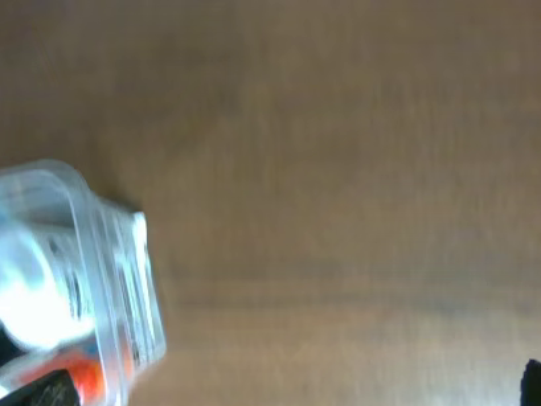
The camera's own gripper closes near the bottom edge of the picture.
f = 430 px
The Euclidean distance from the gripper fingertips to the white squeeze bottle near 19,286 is 16.6 cm.
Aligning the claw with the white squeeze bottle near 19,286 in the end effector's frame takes 12.6 cm left and 3.5 cm down.
